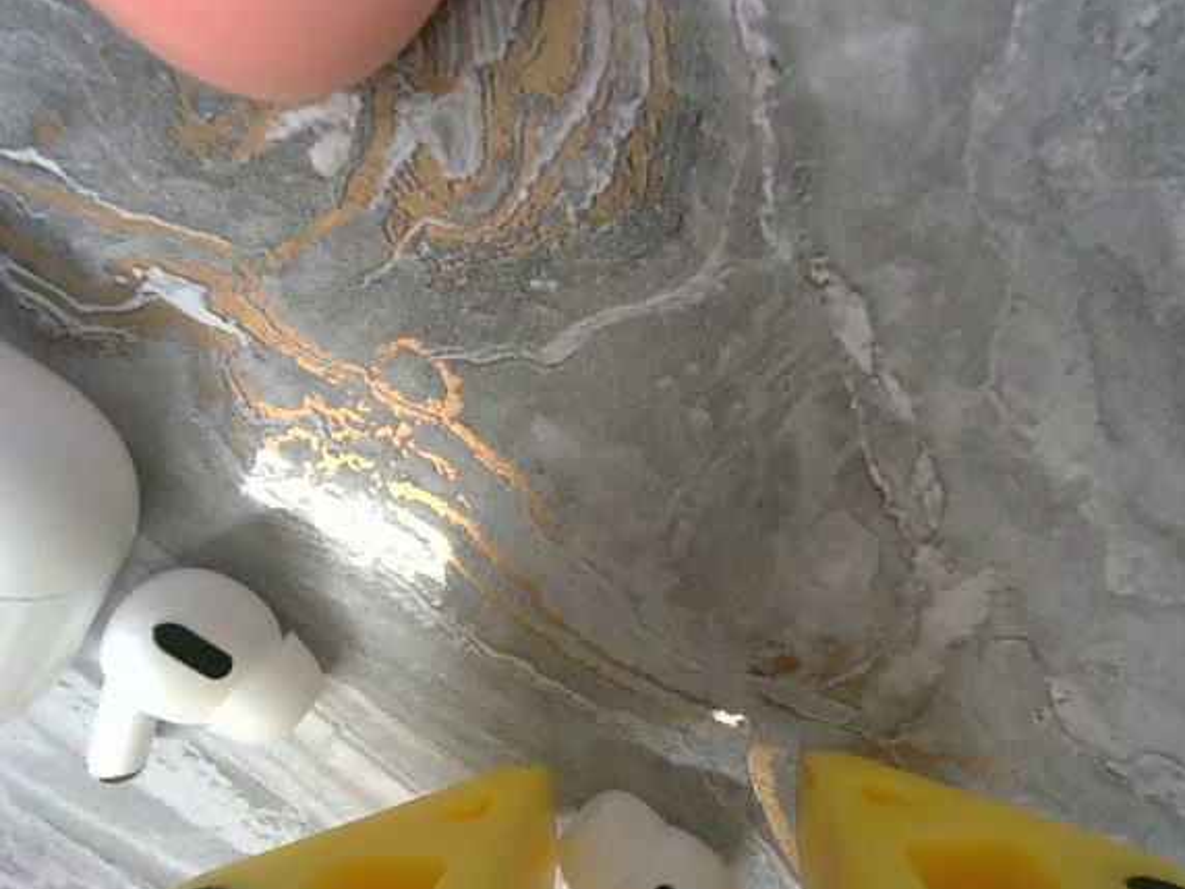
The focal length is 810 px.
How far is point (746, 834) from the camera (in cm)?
9.6
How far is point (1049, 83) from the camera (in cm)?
6.8
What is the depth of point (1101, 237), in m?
0.07
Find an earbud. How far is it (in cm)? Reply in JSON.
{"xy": [195, 651], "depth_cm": 7.9}
